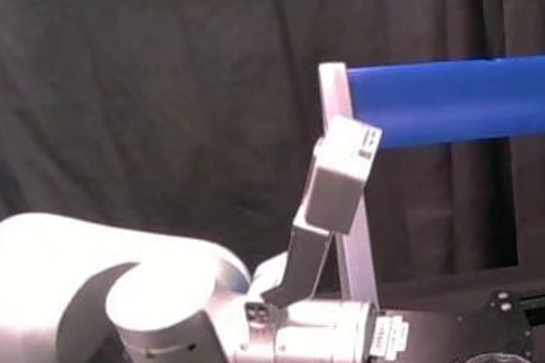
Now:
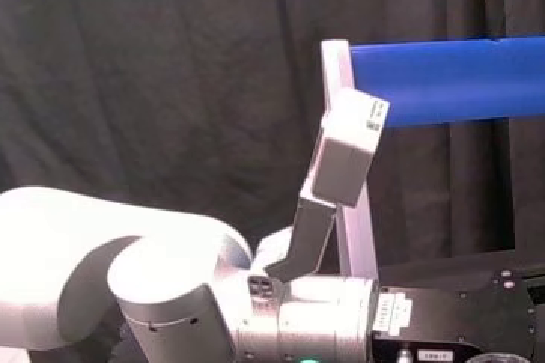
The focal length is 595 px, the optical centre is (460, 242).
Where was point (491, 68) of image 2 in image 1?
[488, 88]
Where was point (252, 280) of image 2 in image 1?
[248, 307]
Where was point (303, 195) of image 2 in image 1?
[297, 222]
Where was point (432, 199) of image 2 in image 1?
[435, 215]
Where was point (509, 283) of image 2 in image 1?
[506, 306]
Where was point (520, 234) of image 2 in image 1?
[522, 249]
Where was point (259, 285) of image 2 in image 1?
[256, 311]
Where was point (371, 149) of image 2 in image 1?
[362, 177]
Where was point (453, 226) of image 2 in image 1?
[456, 242]
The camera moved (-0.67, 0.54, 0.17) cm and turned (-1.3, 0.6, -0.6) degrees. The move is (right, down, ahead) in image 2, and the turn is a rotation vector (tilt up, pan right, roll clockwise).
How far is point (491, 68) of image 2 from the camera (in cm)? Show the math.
Match in image 1: (488, 88)
Lens distortion: small
With the camera's turn undone = (488, 88) rotated by (1.3, -0.6, 0.6) degrees = (484, 74)
Disparity in x = 484 − 491 = -7 px, too small to triangulate
Estimated depth ≈ 51.9 cm
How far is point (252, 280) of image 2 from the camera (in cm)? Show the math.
Match in image 1: (248, 307)
Lens distortion: small
With the camera's turn undone = (248, 307) rotated by (1.3, -0.6, 0.6) degrees = (241, 291)
Disparity in x = 241 − 252 = -11 px
Pixels from centre = 241 − 460 = -219 px
Depth = (focal length × move right − pixels from centre × move ahead) / disparity = (595 × (-0.67) − (-219) × 0.17) / (-11) = (-398.65 − (-37.23)) / (-11) = -361.42 / (-11) = 32.9 cm
